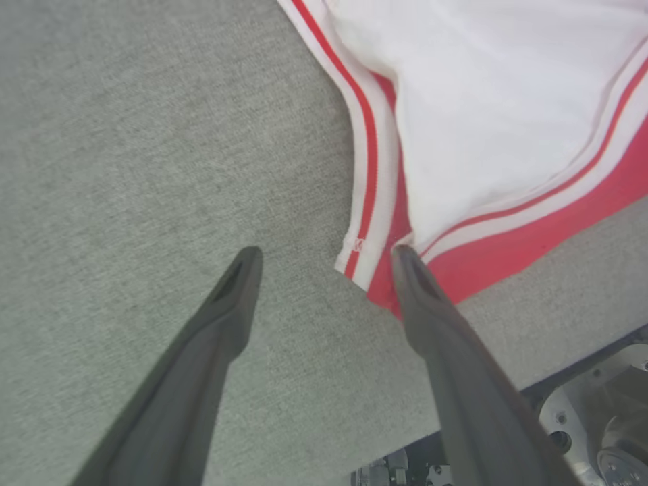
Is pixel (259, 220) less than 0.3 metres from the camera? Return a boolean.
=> True
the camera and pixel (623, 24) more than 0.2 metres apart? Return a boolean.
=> False
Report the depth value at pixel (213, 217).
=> 0.135 metres
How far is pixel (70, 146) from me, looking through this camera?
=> 0.134 metres
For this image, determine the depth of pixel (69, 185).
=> 0.134 metres
